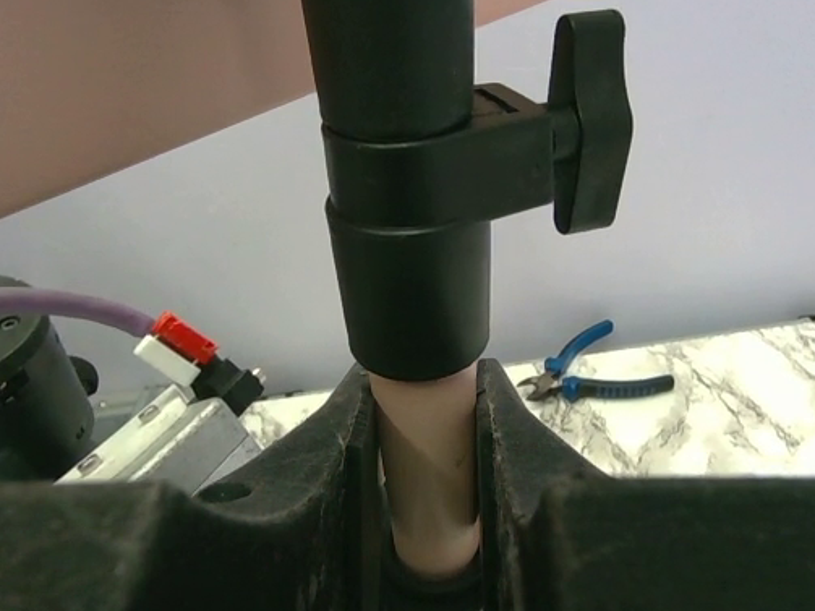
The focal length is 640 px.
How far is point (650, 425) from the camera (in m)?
0.599
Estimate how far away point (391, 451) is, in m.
0.119
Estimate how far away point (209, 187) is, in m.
0.612
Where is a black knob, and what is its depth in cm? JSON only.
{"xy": [587, 101], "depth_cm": 10.8}
